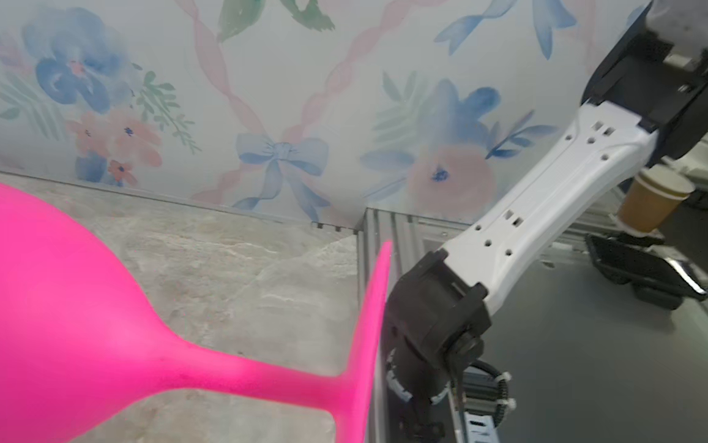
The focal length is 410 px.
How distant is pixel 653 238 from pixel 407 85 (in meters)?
0.573

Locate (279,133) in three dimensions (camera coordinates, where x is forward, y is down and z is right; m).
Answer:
(0.627, -0.123, -0.116)

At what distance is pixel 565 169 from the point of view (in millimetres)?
366

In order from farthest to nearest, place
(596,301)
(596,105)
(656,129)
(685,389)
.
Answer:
(596,301)
(685,389)
(596,105)
(656,129)

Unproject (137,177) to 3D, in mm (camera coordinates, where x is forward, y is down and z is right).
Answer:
(672, -67, -363)

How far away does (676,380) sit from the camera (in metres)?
0.540

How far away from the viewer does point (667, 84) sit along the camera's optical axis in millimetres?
359

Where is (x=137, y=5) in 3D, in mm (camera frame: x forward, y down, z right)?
(533, -259, -282)

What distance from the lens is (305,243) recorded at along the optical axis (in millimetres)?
597

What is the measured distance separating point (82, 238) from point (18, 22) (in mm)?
626

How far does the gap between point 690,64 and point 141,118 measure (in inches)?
25.61

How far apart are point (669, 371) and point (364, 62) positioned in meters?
0.551

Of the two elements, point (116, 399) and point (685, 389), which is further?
point (685, 389)

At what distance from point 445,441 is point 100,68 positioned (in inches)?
24.79

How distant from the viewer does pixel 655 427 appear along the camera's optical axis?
18.76 inches

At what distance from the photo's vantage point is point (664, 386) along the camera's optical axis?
0.528 m

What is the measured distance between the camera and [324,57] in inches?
22.30

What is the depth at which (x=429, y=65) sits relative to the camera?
57.5cm

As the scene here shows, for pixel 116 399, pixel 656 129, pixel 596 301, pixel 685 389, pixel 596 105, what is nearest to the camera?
pixel 116 399

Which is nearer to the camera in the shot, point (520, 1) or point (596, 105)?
point (596, 105)

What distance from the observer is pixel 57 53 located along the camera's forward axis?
0.565 metres

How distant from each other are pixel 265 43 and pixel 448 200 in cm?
36.2

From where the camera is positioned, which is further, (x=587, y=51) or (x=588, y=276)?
(x=588, y=276)
